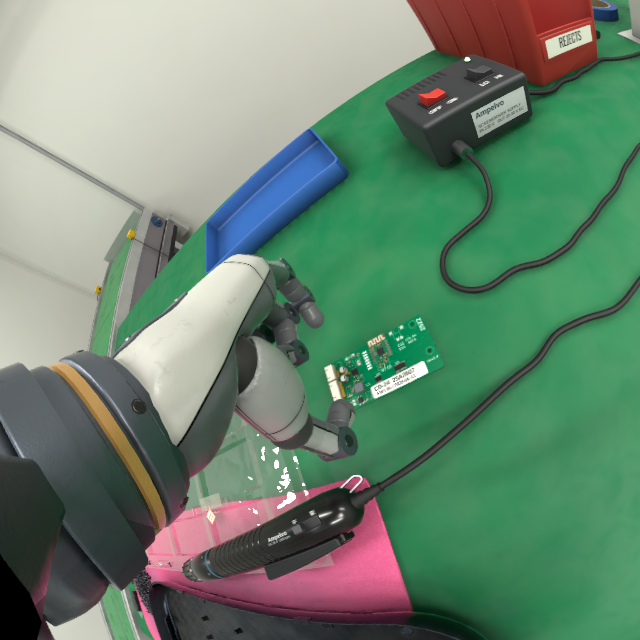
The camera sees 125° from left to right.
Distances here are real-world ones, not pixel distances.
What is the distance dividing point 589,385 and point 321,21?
4.013ft

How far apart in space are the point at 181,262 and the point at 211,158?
76.3 centimetres

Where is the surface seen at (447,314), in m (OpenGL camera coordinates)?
(0.094, 0.004, -0.202)

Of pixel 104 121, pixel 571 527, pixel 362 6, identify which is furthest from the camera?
pixel 104 121

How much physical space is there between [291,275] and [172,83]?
3.616ft

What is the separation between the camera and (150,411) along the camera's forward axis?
6.2 centimetres

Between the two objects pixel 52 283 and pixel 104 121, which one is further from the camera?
pixel 52 283

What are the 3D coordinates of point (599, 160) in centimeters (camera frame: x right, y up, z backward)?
(24.6, 14.0, -14.4)

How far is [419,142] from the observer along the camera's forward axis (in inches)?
9.42

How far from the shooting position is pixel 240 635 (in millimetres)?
181

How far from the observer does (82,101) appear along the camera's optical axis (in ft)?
1.987

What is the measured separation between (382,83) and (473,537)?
0.569 meters

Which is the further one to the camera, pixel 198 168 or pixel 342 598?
pixel 198 168

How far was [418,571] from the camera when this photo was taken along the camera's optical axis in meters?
0.143

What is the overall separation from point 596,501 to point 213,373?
0.222 meters

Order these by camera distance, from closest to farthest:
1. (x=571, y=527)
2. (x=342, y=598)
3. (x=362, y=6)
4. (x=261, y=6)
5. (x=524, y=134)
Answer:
(x=571, y=527), (x=342, y=598), (x=524, y=134), (x=261, y=6), (x=362, y=6)

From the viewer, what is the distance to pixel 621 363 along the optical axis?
0.372 ft

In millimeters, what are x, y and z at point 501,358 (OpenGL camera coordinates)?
(121, -26, -168)

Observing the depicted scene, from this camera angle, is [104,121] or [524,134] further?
[104,121]

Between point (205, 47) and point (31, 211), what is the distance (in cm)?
108.1

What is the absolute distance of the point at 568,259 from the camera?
0.154 m

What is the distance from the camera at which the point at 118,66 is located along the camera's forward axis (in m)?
0.568

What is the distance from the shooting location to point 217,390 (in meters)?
0.078
